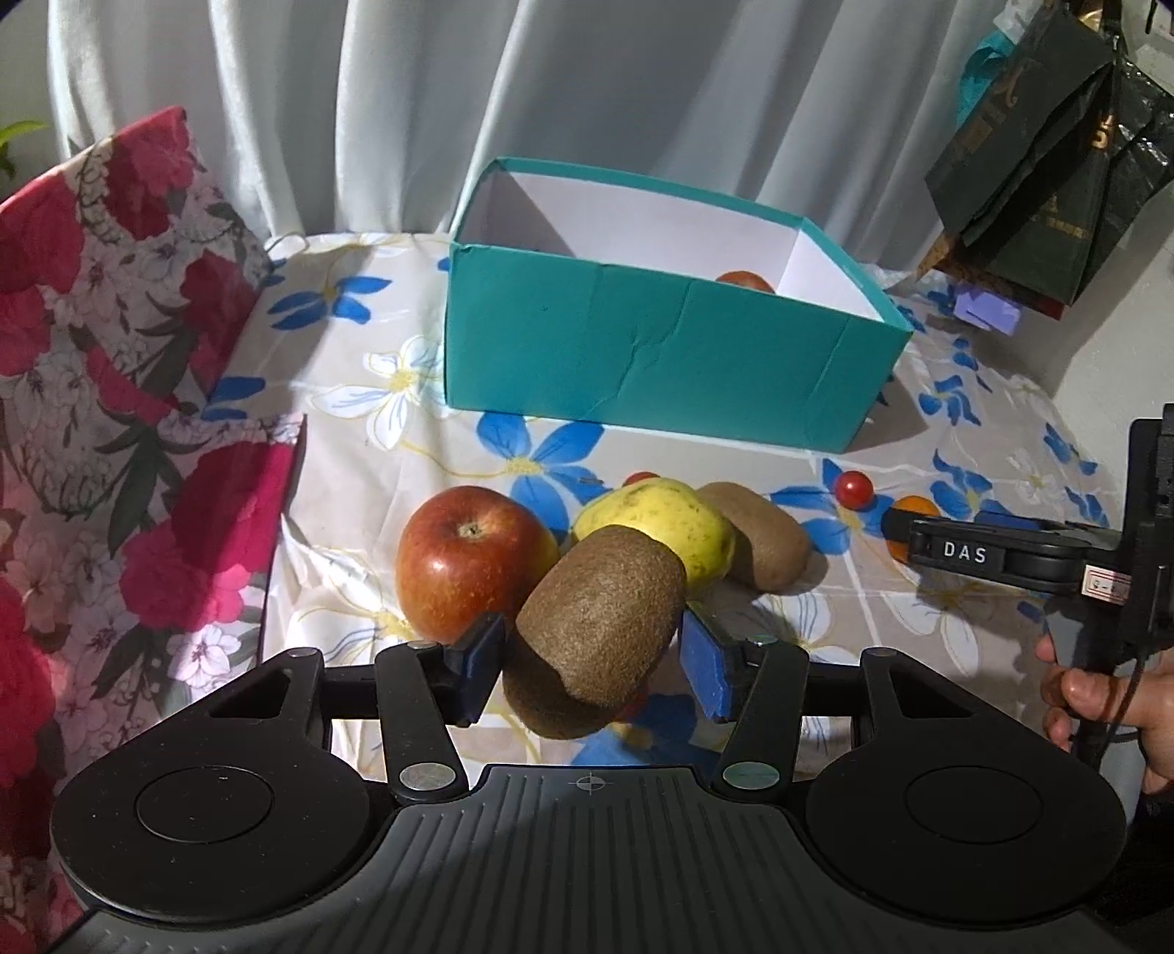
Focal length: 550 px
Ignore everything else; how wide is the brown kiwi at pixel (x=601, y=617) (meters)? 0.037 m or so.
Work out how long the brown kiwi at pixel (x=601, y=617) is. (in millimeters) Best guess, 59 mm.
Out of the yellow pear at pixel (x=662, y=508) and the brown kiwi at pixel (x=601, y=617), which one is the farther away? That's the yellow pear.
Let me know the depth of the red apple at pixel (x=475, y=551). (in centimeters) Its depth is about 20.1 cm.
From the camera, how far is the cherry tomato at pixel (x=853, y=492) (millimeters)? It's 325 mm away.
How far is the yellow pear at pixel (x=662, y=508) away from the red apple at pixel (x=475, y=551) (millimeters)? About 80 mm apart.
